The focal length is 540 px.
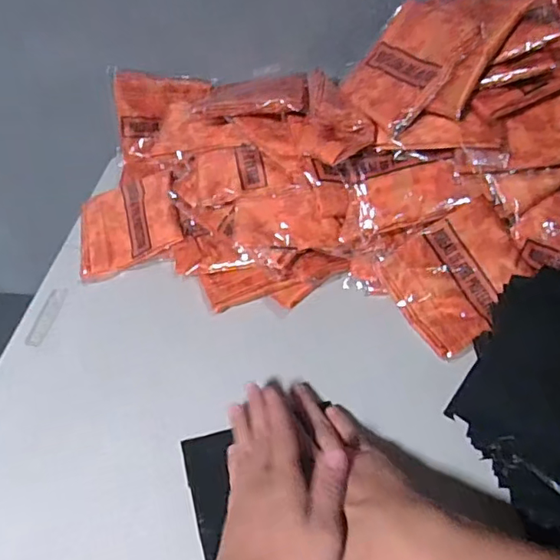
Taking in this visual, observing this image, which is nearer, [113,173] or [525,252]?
[525,252]

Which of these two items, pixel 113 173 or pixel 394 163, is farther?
pixel 113 173

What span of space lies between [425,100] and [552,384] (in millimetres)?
271

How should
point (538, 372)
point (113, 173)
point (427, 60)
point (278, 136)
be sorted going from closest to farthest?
point (538, 372)
point (427, 60)
point (278, 136)
point (113, 173)

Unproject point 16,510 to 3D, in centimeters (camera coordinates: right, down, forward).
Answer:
(-22.8, 19.9, 46.6)

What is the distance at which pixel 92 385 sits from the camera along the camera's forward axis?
52.8cm

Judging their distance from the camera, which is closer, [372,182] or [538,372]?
[538,372]

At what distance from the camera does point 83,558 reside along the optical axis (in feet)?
1.515

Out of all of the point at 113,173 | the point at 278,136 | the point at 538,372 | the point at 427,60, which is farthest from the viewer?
the point at 113,173

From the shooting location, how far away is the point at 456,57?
0.478 m

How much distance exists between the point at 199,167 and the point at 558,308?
1.271 ft

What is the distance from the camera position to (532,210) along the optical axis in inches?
21.28

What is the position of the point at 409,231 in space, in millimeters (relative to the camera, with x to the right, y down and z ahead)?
(129, -48, 536)

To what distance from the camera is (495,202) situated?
53.0cm

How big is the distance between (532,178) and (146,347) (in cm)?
41.8

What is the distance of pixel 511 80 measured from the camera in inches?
18.95

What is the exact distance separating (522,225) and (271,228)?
25.5 centimetres

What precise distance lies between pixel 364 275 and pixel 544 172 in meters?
0.200

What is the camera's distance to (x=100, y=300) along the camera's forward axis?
581mm

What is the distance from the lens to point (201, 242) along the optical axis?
0.592 metres

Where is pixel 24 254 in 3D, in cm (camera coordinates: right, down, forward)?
(-50.4, -5.1, 106.3)

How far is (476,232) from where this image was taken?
524 millimetres

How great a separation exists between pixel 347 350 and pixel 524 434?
17.5 centimetres
